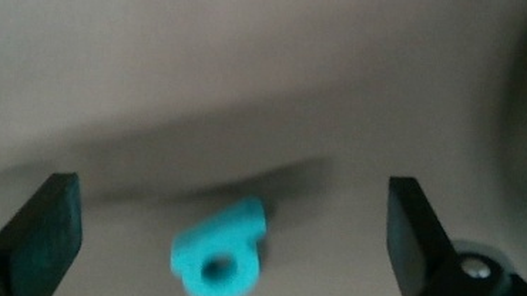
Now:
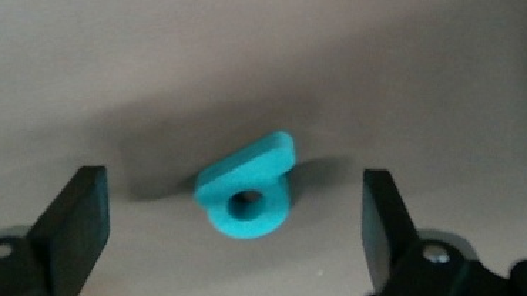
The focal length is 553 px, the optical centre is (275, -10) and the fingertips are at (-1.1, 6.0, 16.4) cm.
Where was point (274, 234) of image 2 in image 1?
out of view
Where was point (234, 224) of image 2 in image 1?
[206, 290]
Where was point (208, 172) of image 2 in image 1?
[182, 236]
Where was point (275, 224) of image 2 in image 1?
[245, 290]
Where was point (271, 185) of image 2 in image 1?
[242, 250]
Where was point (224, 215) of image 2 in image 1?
[197, 280]
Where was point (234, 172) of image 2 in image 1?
[207, 236]
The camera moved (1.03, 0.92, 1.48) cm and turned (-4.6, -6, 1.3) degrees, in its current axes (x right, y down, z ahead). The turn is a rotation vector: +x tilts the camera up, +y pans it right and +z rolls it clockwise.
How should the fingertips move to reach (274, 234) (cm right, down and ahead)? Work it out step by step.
Match in image 1: out of view, so can't triangulate
Depth: about 17.1 cm
Right of the camera = (x - centre x) * depth / focal length = (274 - 275) * 17.1 / 553 = 0.0 cm
Down from the camera = (y - centre y) * depth / focal length = (234 - (-10)) * 17.1 / 553 = 7.5 cm
Offset = (right, down, depth) - fingertips = (0.0, 7.5, 17.1) - (-1.1, 6.0, 16.4) = (1.1, 1.5, 0.7) cm
Between the fingers? maybe
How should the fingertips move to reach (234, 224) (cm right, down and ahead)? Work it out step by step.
Match in image 1: (206, 290)
Lens distortion: small
Without the rotation = (206, 290) rotated by (4.6, 6, -1.3) degrees = (272, 234)
Parallax in x = 272 - 234 = 38 px
Pixels from centre = 272 - 275 = -3 px
Depth = (focal length * move right - pixels from centre * move ahead) / parallax = (553 * 1.03 - (-3) * 1.48) / 38 = (569.59 - (-4.44)) / 38 = 574.03 / 38 = 15.1 cm
Right of the camera = (x - centre x) * depth / focal length = (234 - 275) * 15.1 / 553 = -1.1 cm
Down from the camera = (y - centre y) * depth / focal length = (224 - (-10)) * 15.1 / 553 = 6.4 cm
Offset = (right, down, depth) - fingertips = (-1.1, 6.4, 15.1) - (-1.1, 6.0, 16.4) = (0.0, 0.4, -1.3) cm
Between the fingers? yes
